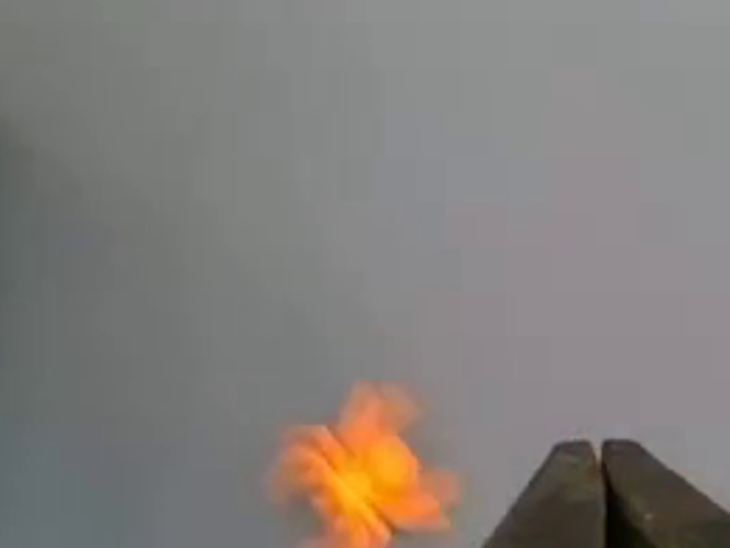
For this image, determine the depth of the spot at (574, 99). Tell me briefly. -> The spot at (574, 99) is at a depth of 19.9 cm.
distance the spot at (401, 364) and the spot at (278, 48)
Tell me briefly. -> distance from the spot at (401, 364) to the spot at (278, 48) is roughly 7.0 cm
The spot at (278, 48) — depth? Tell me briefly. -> The depth of the spot at (278, 48) is 19.4 cm.
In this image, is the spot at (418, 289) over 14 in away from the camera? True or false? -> false
